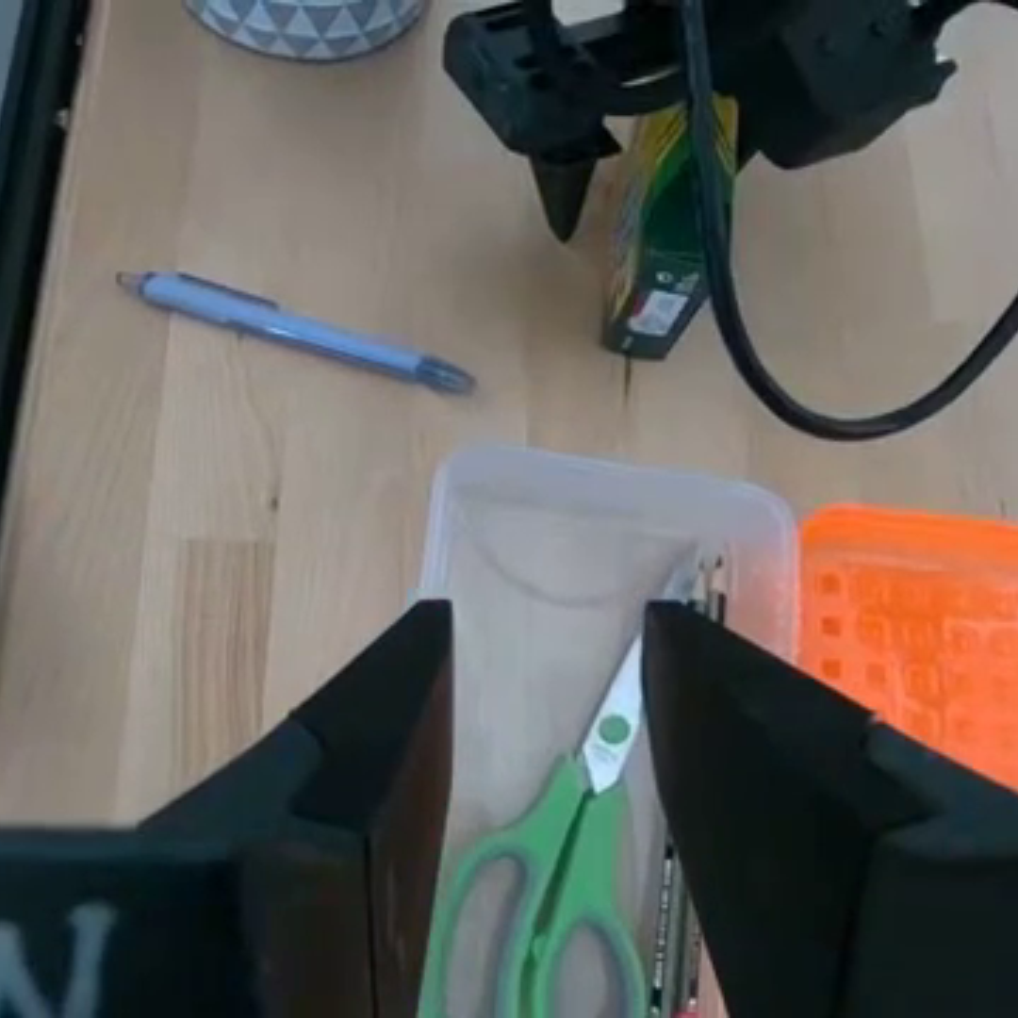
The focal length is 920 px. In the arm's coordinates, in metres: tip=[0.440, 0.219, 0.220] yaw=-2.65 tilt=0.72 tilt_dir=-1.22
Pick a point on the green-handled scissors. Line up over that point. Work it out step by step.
Green-handled scissors: at (555, 844)
Going straight down, the gripper lands at: (404, 786)
Offset right in the image ≈ 0.051 m
Offset up in the image ≈ -0.019 m
Image right, in the arm's axes = (cos(yaw), sin(yaw)) = (cos(-2.65), sin(-2.65)) = (-0.882, -0.472)
Image up, in the arm's axes = (-sin(yaw), cos(yaw)) = (0.472, -0.882)
Move = offset right * image right + offset up * image up = 0.051 * (-0.882, -0.472) + (-0.019) * (0.472, -0.882) = (-0.054, -0.007) m
Goal = tip + move = (0.440, 0.219) + (-0.054, -0.007) = (0.386, 0.212) m
Distance to move = sqrt((-0.054)^2 + (-0.007)^2) = 0.054 m
Lined up already (within 0.02 m)? 0.054 >= 0.02, so no
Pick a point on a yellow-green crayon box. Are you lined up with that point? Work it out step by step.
Yellow-green crayon box: at (657, 244)
Going straight down, the gripper lands at: (404, 786)
Offset right in the image ≈ 0.083 m
Offset up in the image ≈ 0.182 m
Image right, in the arm's axes = (cos(yaw), sin(yaw)) = (cos(-2.65), sin(-2.65)) = (-0.882, -0.472)
Image up, in the arm's axes = (-sin(yaw), cos(yaw)) = (0.472, -0.882)
Move = offset right * image right + offset up * image up = 0.083 * (-0.882, -0.472) + 0.182 * (0.472, -0.882) = (0.013, -0.200) m
Goal = tip + move = (0.440, 0.219) + (0.013, -0.200) = (0.453, 0.019) m
Distance to move = sqrt(0.013^2 + (-0.200)^2) = 0.200 m
Lined up (within 0.02 m)? 0.200 >= 0.02, so no
